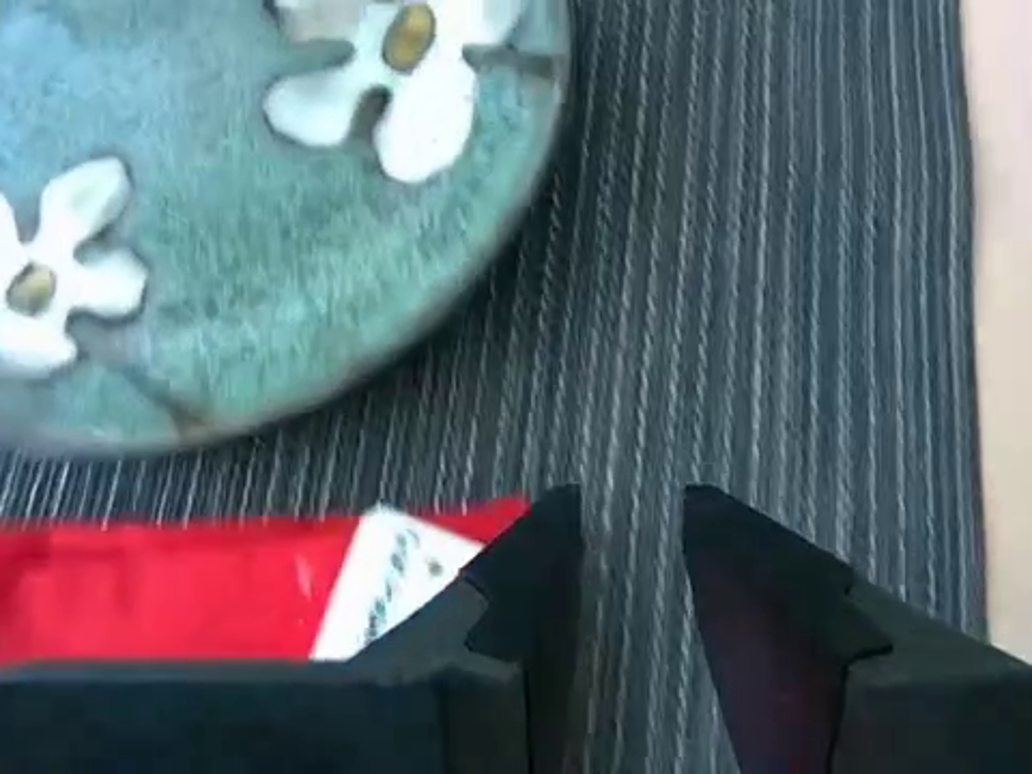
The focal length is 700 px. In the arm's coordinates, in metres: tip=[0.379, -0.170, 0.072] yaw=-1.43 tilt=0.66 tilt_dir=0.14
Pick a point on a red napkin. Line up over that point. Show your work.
Red napkin: pixel (61, 592)
Where the gripper would land: (613, 554)
Gap right in the image ≈ -0.130 m
Gap up in the image ≈ -0.010 m
Image right, in the arm's axes = (cos(yaw), sin(yaw)) = (cos(-1.43), sin(-1.43)) = (0.140, -0.990)
Image up, in the arm's axes = (-sin(yaw), cos(yaw)) = (0.990, 0.140)
Move = gap right · image right + gap up · image up = -0.130 · (0.140, -0.990) + (-0.010) · (0.990, 0.140) = (-0.028, 0.127) m
Goal = tip + move = (0.379, -0.170) + (-0.028, 0.127) = (0.351, -0.043) m
Length of the move = √((-0.028)² + 0.127²) = 0.130 m
Lined up before moving (within 0.02 m)? 0.130 ≥ 0.02, so no
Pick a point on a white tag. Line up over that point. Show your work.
White tag: pixel (405, 557)
Where the gripper would land: (613, 554)
Gap right in the image ≈ -0.046 m
Gap up in the image ≈ -0.003 m
Image right, in the arm's axes = (cos(yaw), sin(yaw)) = (cos(-1.43), sin(-1.43)) = (0.140, -0.990)
Image up, in the arm's axes = (-sin(yaw), cos(yaw)) = (0.990, 0.140)
Move = gap right · image right + gap up · image up = -0.046 · (0.140, -0.990) + (-0.003) · (0.990, 0.140) = (-0.009, 0.045) m
Goal = tip + move = (0.379, -0.170) + (-0.009, 0.045) = (0.370, -0.125) m
Length of the move = √((-0.009)² + 0.045²) = 0.046 m
Lined up before moving (within 0.02 m)? 0.046 ≥ 0.02, so no
